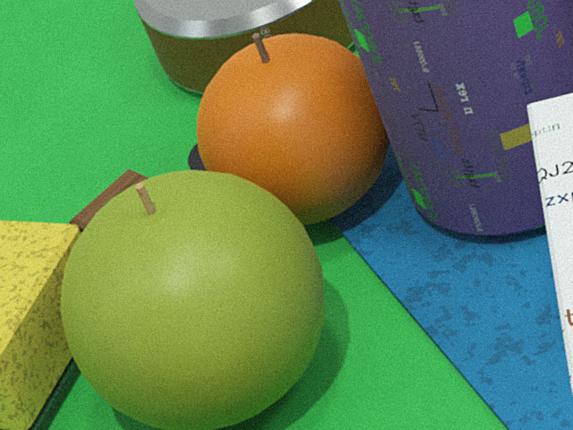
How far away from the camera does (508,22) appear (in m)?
0.58

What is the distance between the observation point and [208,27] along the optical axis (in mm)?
721

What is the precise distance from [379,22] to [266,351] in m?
0.10

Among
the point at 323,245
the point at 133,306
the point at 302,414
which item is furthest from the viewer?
the point at 323,245

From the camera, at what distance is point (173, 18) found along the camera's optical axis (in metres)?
0.73

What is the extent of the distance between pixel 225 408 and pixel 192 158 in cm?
15.2

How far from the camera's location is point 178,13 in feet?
2.40

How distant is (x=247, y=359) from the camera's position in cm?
58.1

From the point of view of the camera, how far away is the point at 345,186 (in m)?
0.65

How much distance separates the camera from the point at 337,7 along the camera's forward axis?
2.385 feet

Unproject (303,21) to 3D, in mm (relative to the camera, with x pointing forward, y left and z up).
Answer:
(721, -6, 67)

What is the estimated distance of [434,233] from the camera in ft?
2.14

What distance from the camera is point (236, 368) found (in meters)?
0.58

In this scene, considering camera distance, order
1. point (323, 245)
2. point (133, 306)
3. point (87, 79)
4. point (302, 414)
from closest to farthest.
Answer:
point (133, 306) < point (302, 414) < point (323, 245) < point (87, 79)

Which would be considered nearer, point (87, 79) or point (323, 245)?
point (323, 245)

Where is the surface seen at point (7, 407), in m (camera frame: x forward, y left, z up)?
(0.629, 0.084, -0.058)

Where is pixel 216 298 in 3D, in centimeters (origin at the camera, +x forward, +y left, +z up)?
(57.5, 1.9, -2.3)

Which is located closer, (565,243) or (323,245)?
(565,243)

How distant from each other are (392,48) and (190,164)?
14.2cm

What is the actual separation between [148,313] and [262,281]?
3.3 centimetres

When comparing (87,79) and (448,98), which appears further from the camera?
(87,79)

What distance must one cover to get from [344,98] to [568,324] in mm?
319

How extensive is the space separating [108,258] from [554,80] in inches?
5.45
